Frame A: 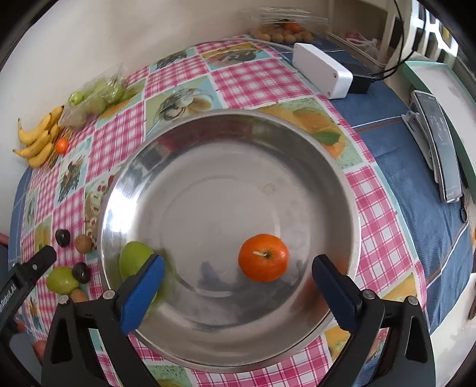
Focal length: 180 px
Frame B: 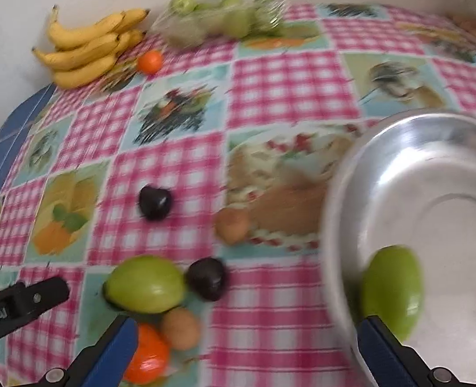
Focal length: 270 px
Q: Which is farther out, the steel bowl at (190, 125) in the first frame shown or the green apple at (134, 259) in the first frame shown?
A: the steel bowl
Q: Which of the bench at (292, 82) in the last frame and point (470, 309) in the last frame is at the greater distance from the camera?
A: the bench at (292, 82) in the last frame
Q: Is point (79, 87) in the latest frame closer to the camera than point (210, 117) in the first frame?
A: nope
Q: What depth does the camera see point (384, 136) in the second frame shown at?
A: around 16.8 centimetres
